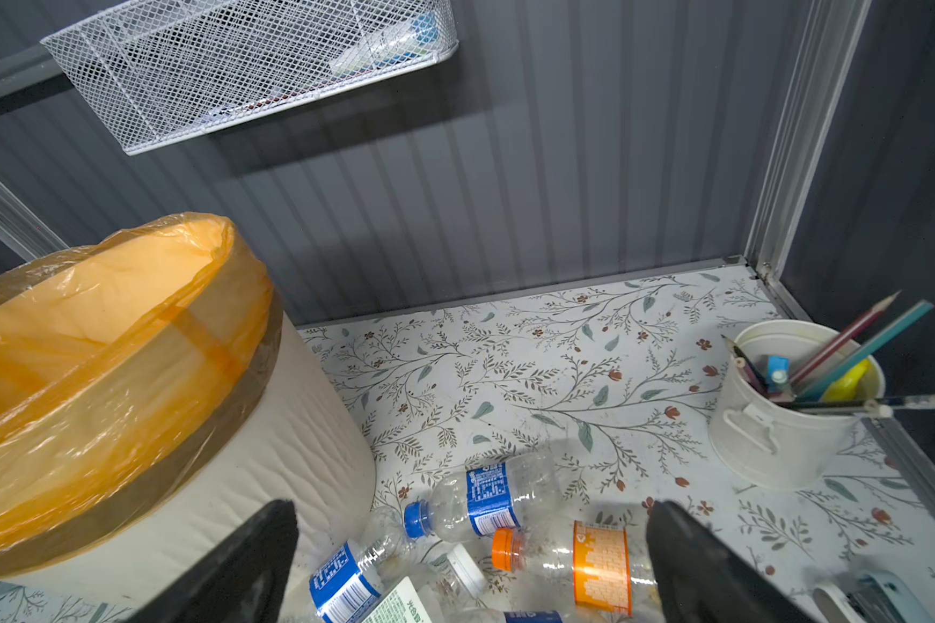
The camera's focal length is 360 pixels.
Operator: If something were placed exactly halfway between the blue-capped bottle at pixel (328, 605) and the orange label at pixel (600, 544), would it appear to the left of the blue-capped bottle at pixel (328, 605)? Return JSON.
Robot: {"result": "no"}
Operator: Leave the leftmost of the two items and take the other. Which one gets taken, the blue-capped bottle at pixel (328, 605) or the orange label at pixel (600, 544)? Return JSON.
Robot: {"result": "the orange label"}
